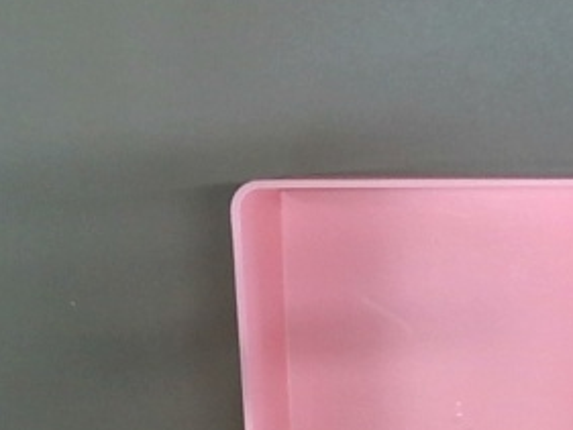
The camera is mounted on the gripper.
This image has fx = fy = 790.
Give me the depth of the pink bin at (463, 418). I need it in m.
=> 0.495 m.
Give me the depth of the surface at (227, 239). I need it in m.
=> 0.494 m.
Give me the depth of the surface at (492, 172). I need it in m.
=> 0.467 m.
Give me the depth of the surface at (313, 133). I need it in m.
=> 0.477 m.
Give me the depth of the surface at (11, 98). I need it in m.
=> 0.496 m.
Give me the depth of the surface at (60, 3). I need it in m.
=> 0.483 m.
